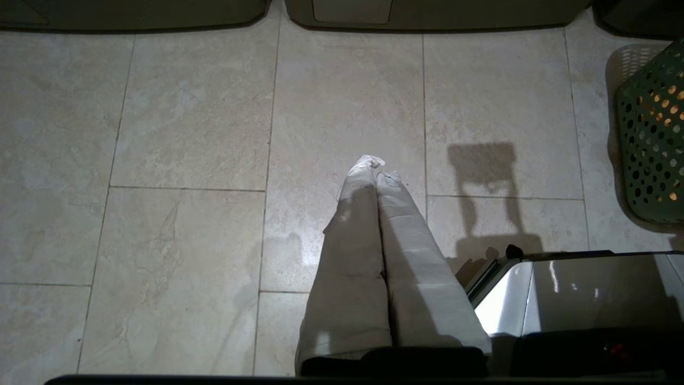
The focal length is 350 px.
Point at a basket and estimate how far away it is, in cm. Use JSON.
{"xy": [652, 133], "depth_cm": 68.7}
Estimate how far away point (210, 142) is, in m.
0.812
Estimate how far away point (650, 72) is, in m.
0.705
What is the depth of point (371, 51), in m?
0.853
